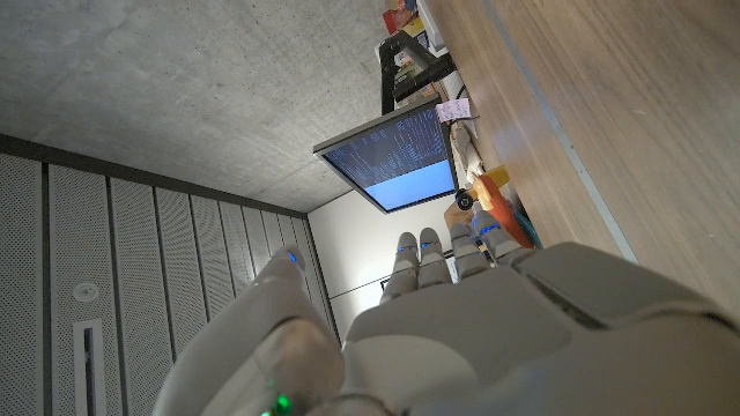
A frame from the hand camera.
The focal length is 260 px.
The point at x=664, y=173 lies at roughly 17.3 centimetres from the camera.
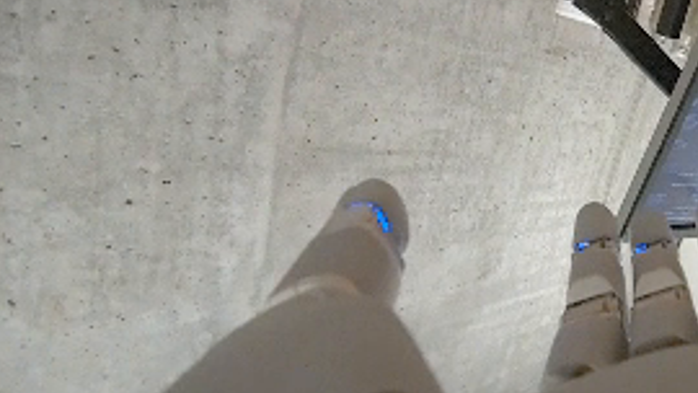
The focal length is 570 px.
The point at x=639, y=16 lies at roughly 105.3 centimetres from the camera.
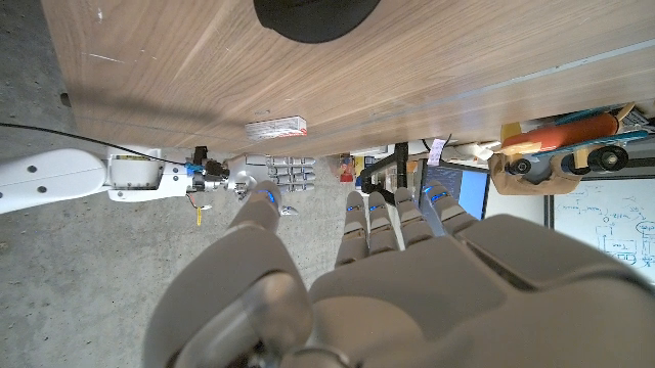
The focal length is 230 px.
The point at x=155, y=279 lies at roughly 73.7 centimetres from the camera.
